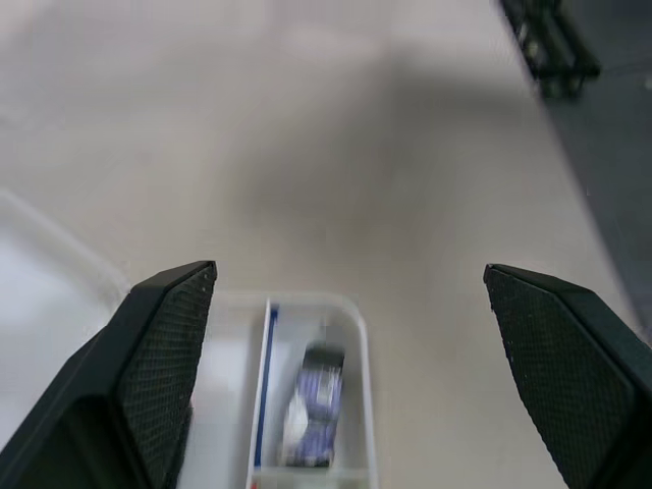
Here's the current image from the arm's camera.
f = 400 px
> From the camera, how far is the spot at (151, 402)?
2.5 inches
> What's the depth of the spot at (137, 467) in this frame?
2.4 inches
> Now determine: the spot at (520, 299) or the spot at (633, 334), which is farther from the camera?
the spot at (520, 299)
